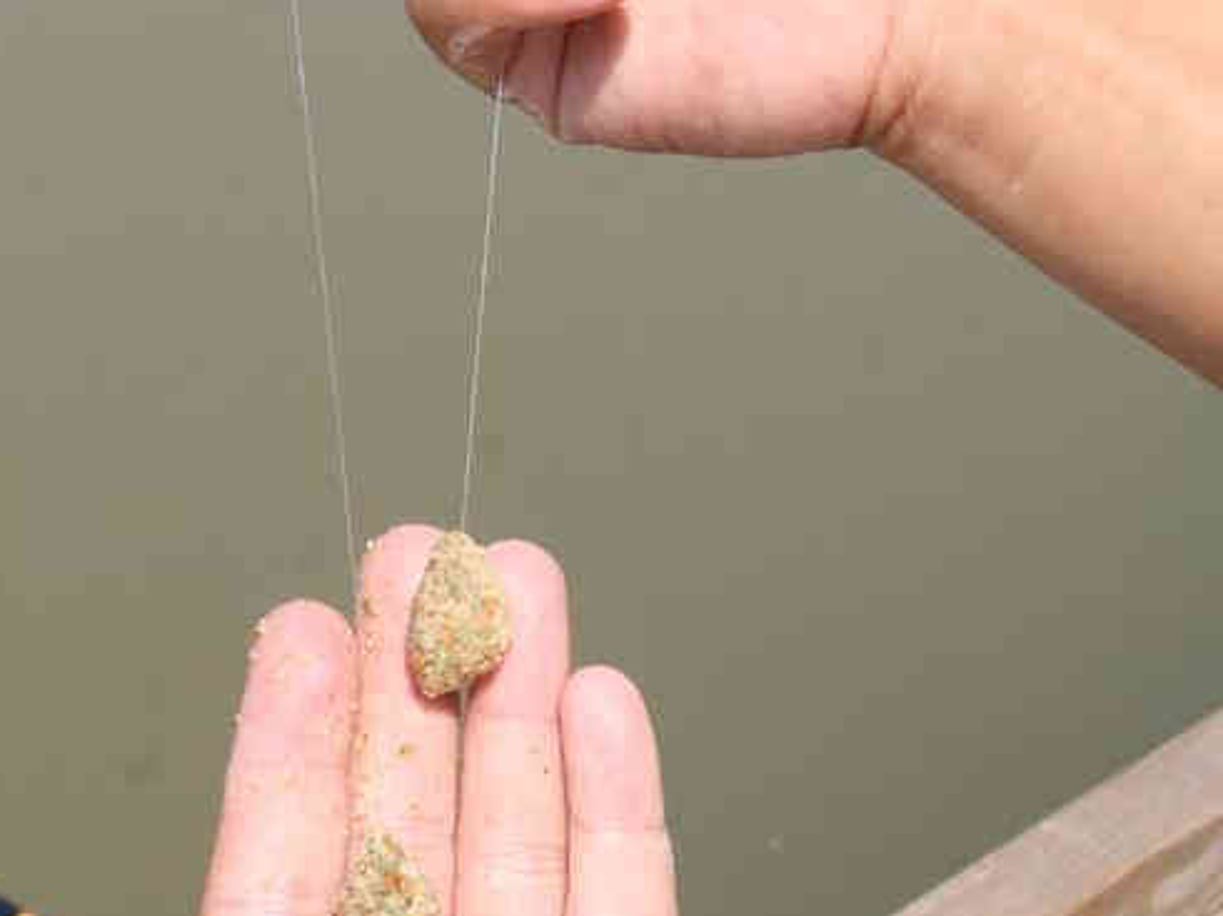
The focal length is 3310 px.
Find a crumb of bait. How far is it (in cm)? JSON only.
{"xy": [458, 620], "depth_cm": 52.8}
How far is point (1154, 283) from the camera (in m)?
0.534
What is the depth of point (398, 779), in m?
0.539
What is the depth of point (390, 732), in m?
0.538
